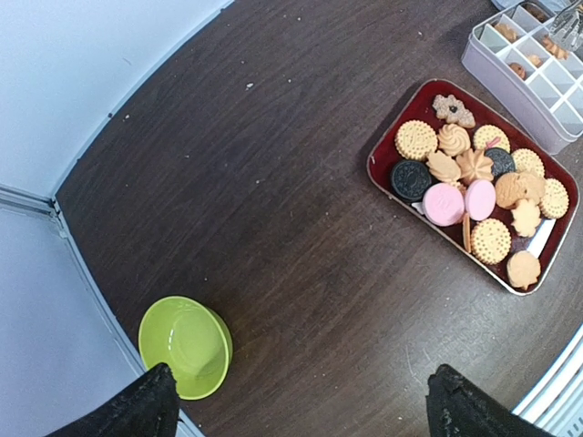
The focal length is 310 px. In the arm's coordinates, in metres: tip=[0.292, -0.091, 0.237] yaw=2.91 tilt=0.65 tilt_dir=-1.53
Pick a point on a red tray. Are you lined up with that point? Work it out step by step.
Red tray: at (383, 157)
Spot straight below the gripper: (345, 319)
Gap right in the picture ≈ 0.047 m
Gap up in the picture ≈ 0.174 m
Picture right, in the arm's axes = (cos(yaw), sin(yaw)) = (cos(2.91), sin(2.91)) = (-0.973, 0.230)
Picture up, in the arm's axes = (-sin(yaw), cos(yaw)) = (-0.230, -0.973)
Move = gap right × picture right + gap up × picture up = 0.047 × (-0.973, 0.230) + 0.174 × (-0.230, -0.973) = (-0.086, -0.158) m
New position = tip + move = (0.292, -0.091) + (-0.086, -0.158) = (0.206, -0.249) m
Distance to move = √((-0.086)² + (-0.158)²) = 0.180 m
Lined up (within 0.02 m)? 0.180 ≥ 0.02, so no
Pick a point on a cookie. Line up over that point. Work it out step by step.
Cookie: at (415, 140)
Spot straight below the gripper: (345, 319)
Gap right in the picture ≈ 0.085 m
Gap up in the picture ≈ 0.190 m
Picture right, in the arm's axes = (cos(yaw), sin(yaw)) = (cos(2.91), sin(2.91)) = (-0.973, 0.230)
Picture up, in the arm's axes = (-sin(yaw), cos(yaw)) = (-0.230, -0.973)
Move = gap right × picture right + gap up × picture up = 0.085 × (-0.973, 0.230) + 0.190 × (-0.230, -0.973) = (-0.126, -0.165) m
New position = tip + move = (0.292, -0.091) + (-0.126, -0.165) = (0.166, -0.256) m
Distance to move = √((-0.126)² + (-0.165)²) = 0.208 m
Lined up to begin with (within 0.02 m)? 0.208 ≥ 0.02, so no
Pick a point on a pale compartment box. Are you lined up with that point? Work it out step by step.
Pale compartment box: at (545, 102)
Spot straight below the gripper: (345, 319)
Gap right in the picture ≈ 0.266 m
Gap up in the picture ≈ 0.240 m
Picture right, in the arm's axes = (cos(yaw), sin(yaw)) = (cos(2.91), sin(2.91)) = (-0.973, 0.230)
Picture up, in the arm's axes = (-sin(yaw), cos(yaw)) = (-0.230, -0.973)
Move = gap right × picture right + gap up × picture up = 0.266 × (-0.973, 0.230) + 0.240 × (-0.230, -0.973) = (-0.314, -0.172) m
New position = tip + move = (0.292, -0.091) + (-0.314, -0.172) = (-0.022, -0.263) m
Distance to move = √((-0.314)² + (-0.172)²) = 0.358 m
Lined up (within 0.02 m)? 0.358 ≥ 0.02, so no
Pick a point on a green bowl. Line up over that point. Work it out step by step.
Green bowl: at (183, 334)
Spot straight below the gripper: (345, 319)
Gap right in the picture ≈ -0.185 m
Gap up in the picture ≈ -0.026 m
Picture right, in the arm's axes = (cos(yaw), sin(yaw)) = (cos(2.91), sin(2.91)) = (-0.973, 0.230)
Picture up, in the arm's axes = (-sin(yaw), cos(yaw)) = (-0.230, -0.973)
Move = gap right × picture right + gap up × picture up = -0.185 × (-0.973, 0.230) + (-0.026) × (-0.230, -0.973) = (0.186, -0.017) m
New position = tip + move = (0.292, -0.091) + (0.186, -0.017) = (0.478, -0.108) m
Distance to move = √(0.186² + (-0.017)²) = 0.187 m
Lined up to begin with (within 0.02 m)? 0.187 ≥ 0.02, so no
